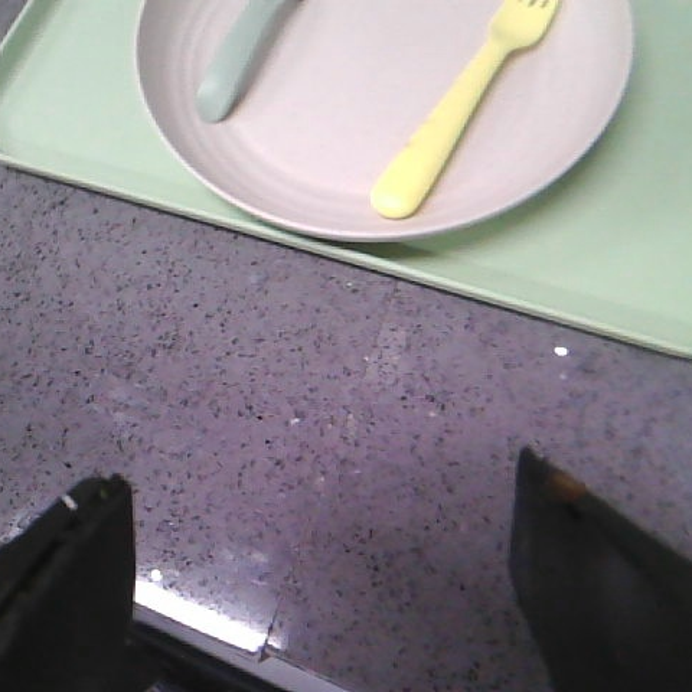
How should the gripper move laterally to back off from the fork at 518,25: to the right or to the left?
left
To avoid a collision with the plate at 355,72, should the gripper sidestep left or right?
left
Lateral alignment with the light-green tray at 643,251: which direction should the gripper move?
right
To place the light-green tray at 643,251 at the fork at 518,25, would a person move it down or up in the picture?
up
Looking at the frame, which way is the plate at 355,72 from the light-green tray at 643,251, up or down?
up
